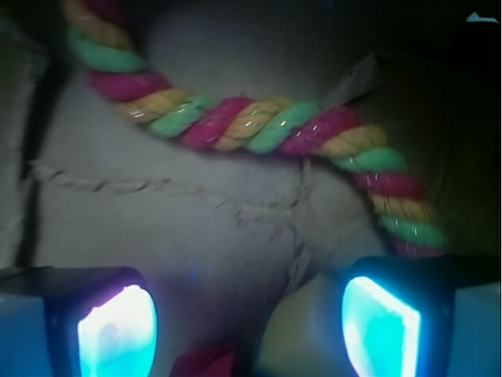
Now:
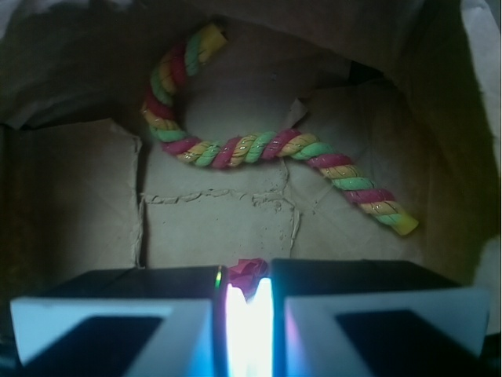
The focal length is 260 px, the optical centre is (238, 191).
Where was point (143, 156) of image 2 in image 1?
[47, 91]
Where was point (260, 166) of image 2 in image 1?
[264, 159]
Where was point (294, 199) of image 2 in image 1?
[308, 230]
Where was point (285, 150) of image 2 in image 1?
[327, 148]
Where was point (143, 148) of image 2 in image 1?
[51, 75]
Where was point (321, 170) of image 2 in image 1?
[373, 197]
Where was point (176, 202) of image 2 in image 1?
[97, 190]
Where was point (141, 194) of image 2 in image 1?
[32, 163]
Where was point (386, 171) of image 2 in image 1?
[456, 218]
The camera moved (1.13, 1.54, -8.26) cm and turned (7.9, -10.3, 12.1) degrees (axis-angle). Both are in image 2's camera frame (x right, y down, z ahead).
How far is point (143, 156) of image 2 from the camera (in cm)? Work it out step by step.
In image 1: (47, 91)
Lens distortion: too large to triangulate
Depth by eye: about 18.8 cm
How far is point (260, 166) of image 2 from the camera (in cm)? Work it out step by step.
In image 1: (264, 159)
Lens distortion: small
Without the rotation = (264, 159) rotated by (-7.9, 10.3, -12.1) degrees = (308, 185)
Parallax in x = 308 - 260 = 48 px
Pixels from centre = 308 - 238 = 70 px
Depth = (focal length * move right - pixels from centre * move ahead) / parallax = (260 * 1.13 - 70 * (-8.26)) / 48 = (293.8 - (-578.2)) / 48 = 872 / 48 = 18.2 cm
